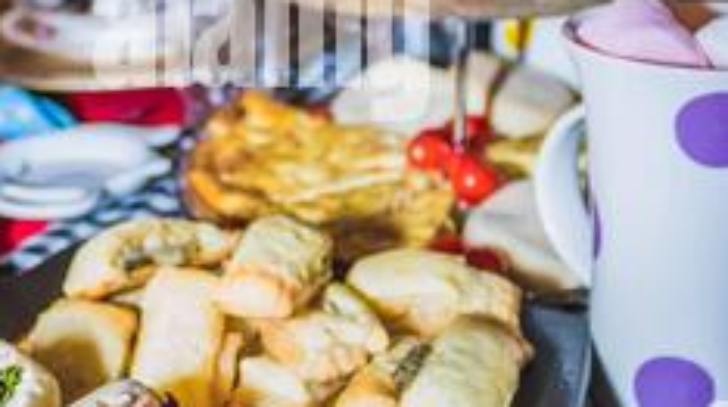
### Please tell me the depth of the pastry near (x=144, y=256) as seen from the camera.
837 millimetres

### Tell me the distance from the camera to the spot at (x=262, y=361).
770 millimetres

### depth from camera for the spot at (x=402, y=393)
744 millimetres

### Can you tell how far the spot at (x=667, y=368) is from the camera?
793 millimetres

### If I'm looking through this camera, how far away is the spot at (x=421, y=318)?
804 millimetres

